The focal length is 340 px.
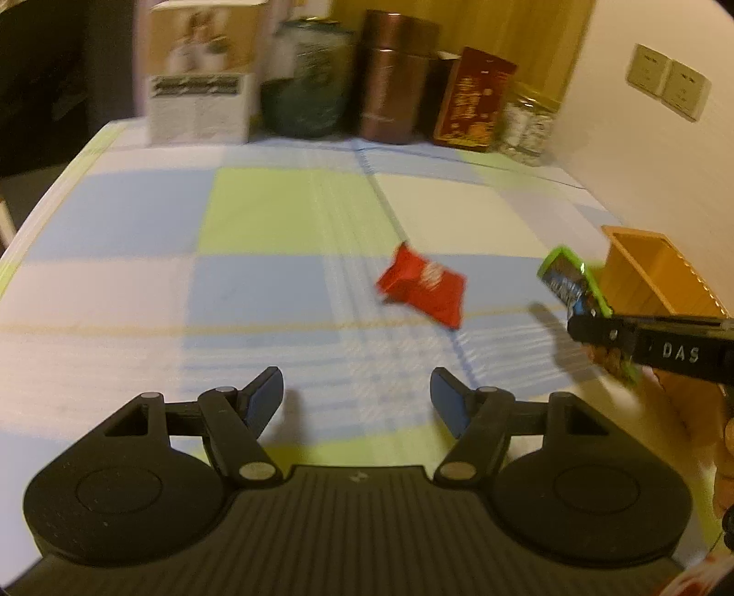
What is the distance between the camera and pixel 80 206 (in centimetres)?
25.1

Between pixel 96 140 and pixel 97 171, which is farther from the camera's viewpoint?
pixel 96 140

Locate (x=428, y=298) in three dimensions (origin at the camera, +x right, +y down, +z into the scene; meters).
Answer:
(0.049, 0.006, 0.235)

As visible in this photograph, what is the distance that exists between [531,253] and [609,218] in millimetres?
313

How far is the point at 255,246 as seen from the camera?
0.842 ft

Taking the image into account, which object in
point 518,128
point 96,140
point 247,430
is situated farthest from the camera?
point 518,128

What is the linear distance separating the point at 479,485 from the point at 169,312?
20.2 centimetres

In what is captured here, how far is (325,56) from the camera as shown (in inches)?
13.77

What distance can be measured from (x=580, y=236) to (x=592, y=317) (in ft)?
0.936

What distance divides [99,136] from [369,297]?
46.3 cm

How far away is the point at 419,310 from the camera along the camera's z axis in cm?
24.3

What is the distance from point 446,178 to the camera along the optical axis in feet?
1.366

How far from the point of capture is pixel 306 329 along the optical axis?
0.212m

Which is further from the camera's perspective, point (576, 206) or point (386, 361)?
point (576, 206)

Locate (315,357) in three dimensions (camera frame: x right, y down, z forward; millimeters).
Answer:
(-24, 40, 199)

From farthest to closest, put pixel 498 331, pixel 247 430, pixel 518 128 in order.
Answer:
1. pixel 518 128
2. pixel 498 331
3. pixel 247 430

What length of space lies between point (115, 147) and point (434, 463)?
48.7 centimetres

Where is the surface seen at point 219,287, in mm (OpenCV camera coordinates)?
(-94, -2, 220)

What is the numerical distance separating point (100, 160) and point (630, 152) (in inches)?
32.27

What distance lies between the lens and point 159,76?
0.949 ft

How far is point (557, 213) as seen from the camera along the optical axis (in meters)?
0.422

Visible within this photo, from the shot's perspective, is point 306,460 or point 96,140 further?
point 96,140

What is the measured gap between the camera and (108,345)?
168 mm
